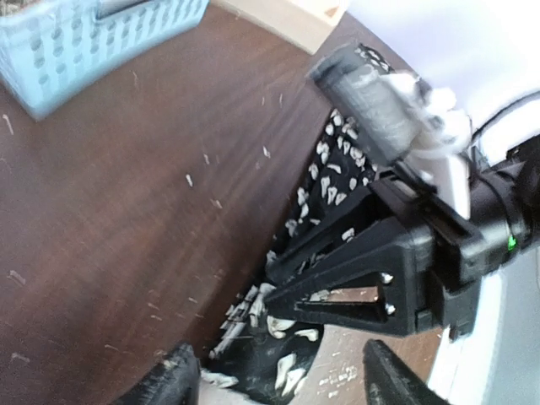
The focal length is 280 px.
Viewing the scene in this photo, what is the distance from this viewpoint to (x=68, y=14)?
0.346 feet

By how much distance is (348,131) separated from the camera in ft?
0.875

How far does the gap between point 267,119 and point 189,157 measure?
80mm

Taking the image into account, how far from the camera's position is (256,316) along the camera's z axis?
0.475 ft

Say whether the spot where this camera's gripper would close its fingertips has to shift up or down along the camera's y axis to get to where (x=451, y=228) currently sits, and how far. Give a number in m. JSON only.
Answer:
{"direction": "up", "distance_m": 0.045}

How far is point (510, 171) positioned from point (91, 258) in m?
0.254

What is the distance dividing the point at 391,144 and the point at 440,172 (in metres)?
0.031

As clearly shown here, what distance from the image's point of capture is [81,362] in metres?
0.116

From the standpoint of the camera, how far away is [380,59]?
38.8 centimetres

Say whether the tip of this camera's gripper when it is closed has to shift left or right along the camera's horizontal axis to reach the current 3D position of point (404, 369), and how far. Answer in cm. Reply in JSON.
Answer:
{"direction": "right", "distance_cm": 3.6}

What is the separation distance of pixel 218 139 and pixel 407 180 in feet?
0.453

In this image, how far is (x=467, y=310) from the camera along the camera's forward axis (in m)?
0.105

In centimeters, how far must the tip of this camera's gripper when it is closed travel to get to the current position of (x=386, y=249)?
6.0

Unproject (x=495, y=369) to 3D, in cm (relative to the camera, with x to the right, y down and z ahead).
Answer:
(28.6, 20.9, 25.6)

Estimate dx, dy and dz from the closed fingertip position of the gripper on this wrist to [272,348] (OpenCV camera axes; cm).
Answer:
(-0.4, 2.0, 4.4)

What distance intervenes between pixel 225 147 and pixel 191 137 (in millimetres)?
27

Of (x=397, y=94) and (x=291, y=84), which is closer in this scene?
(x=397, y=94)

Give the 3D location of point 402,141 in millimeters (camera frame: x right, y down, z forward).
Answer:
(52, -29, 107)

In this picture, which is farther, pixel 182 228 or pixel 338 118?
pixel 338 118

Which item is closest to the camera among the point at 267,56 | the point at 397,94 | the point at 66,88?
the point at 397,94

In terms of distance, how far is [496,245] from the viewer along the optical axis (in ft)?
0.384

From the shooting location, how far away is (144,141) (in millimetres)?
180

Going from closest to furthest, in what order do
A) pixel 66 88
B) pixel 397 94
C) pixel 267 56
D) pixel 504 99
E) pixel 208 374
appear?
pixel 397 94 → pixel 208 374 → pixel 66 88 → pixel 267 56 → pixel 504 99

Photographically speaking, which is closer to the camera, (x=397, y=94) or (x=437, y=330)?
(x=397, y=94)

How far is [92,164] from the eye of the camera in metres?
0.157

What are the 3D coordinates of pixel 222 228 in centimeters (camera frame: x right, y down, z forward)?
(-3.6, 1.1, 18.3)
